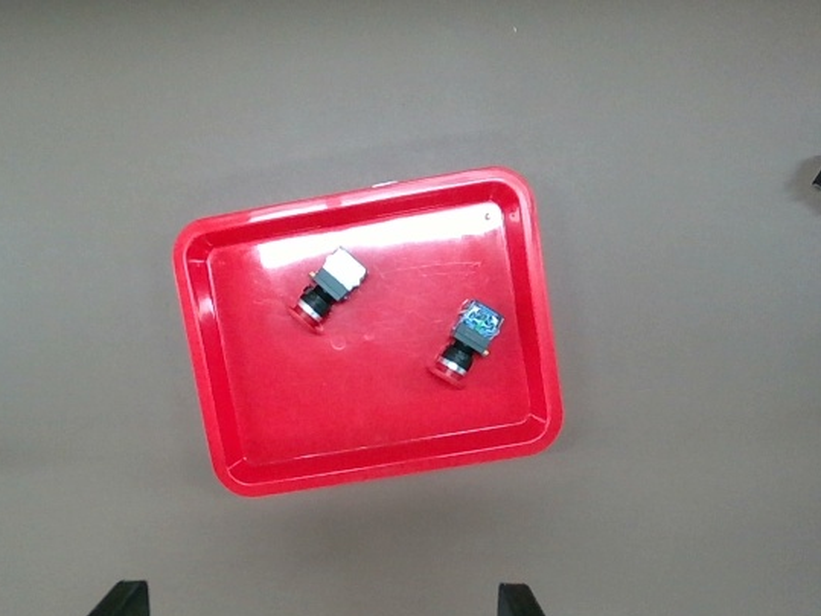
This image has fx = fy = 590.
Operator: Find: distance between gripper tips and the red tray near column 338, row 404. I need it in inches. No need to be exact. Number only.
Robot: 16
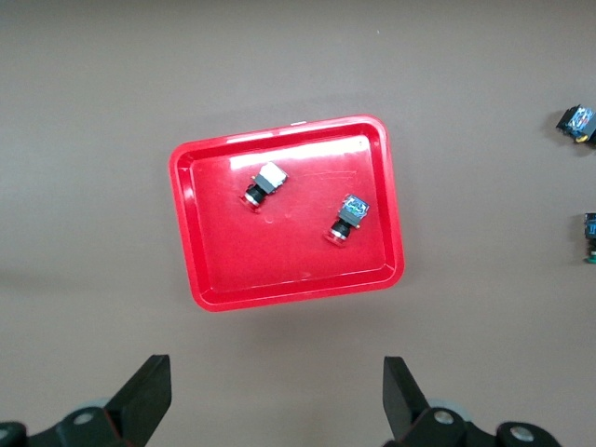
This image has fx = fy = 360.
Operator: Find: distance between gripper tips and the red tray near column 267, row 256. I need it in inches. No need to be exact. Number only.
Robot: 16
